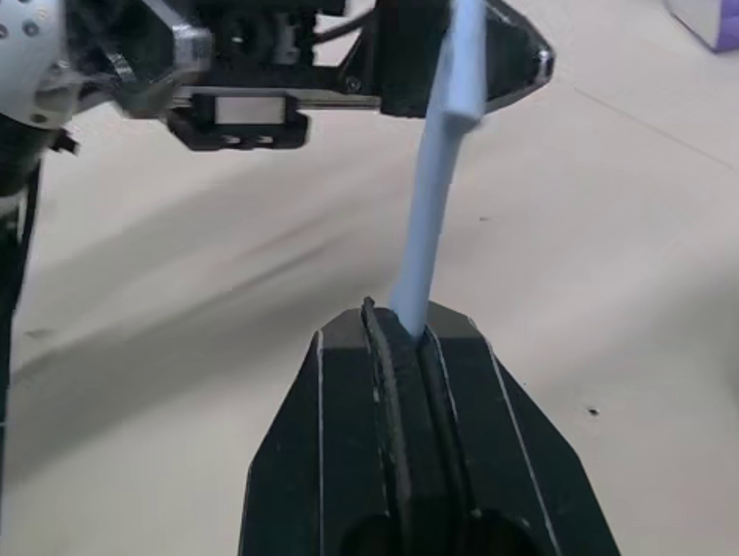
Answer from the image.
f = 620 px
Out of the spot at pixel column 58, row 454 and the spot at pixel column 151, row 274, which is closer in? the spot at pixel column 58, row 454
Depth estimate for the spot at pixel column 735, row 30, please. 38.5 cm
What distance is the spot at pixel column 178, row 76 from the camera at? 13.7 cm
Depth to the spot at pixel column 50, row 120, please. 22.9 cm
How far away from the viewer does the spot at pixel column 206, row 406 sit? 27.9 cm
